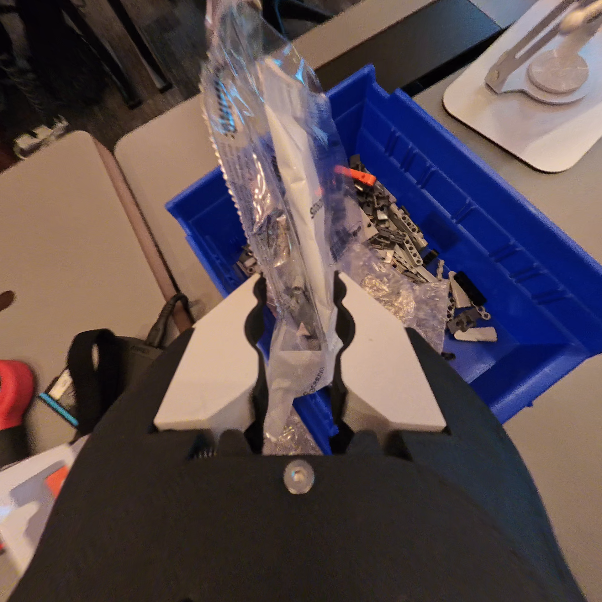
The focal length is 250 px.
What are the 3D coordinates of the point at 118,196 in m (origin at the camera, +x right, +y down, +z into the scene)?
(-0.214, -0.123, 0.296)

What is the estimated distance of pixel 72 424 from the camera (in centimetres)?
23.3

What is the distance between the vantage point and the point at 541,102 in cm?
29.9

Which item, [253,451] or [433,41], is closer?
[253,451]

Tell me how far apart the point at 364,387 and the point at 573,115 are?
0.440 m

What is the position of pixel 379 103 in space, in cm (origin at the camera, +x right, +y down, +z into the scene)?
(7.0, -17.5, 22.4)

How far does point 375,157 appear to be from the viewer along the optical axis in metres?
0.267

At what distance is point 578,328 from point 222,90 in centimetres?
28.0

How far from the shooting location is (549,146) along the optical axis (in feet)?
0.942

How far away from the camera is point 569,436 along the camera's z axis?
0.758 ft

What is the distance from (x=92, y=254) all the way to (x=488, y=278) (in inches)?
16.23

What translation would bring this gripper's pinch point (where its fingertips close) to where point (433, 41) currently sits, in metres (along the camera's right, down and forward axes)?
(0.176, -0.330, 0.185)

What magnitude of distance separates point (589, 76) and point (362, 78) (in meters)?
0.311

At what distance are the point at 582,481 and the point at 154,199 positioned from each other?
53.7 centimetres

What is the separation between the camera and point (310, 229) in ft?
0.460

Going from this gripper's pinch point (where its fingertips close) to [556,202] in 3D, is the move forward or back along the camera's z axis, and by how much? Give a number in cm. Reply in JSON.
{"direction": "forward", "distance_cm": 12.6}

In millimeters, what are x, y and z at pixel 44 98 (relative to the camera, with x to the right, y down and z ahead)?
(-1303, -1029, 1282)

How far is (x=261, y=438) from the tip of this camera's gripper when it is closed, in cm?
12.4

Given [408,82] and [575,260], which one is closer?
[575,260]

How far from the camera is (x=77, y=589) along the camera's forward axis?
0.121ft

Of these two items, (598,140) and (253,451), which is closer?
(253,451)

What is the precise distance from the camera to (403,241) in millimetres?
266

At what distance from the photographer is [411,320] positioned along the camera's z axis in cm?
20.4

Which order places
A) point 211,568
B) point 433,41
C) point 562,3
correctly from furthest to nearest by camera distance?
point 433,41, point 562,3, point 211,568

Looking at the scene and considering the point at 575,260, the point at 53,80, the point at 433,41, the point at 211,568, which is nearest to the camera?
the point at 211,568

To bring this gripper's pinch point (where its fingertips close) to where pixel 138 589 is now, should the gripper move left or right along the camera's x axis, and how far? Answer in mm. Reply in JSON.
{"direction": "left", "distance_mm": 24}

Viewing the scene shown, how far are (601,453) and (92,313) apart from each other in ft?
1.666
